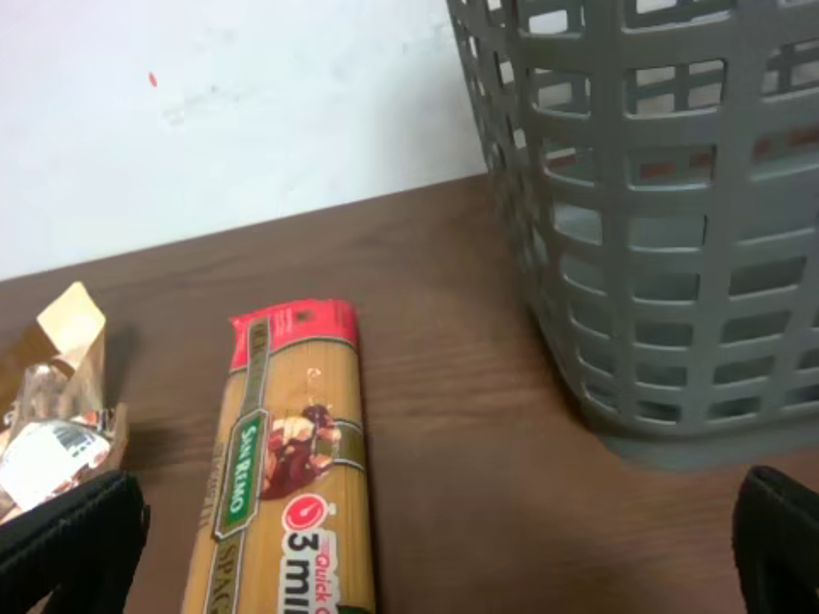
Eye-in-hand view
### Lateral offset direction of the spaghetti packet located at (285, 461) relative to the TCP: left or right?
left

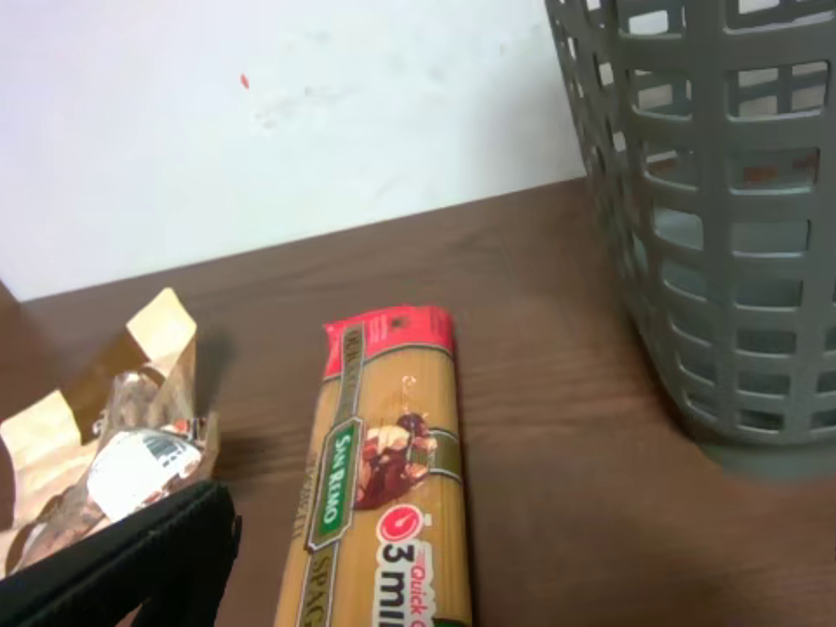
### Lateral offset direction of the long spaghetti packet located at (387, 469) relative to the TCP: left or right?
left

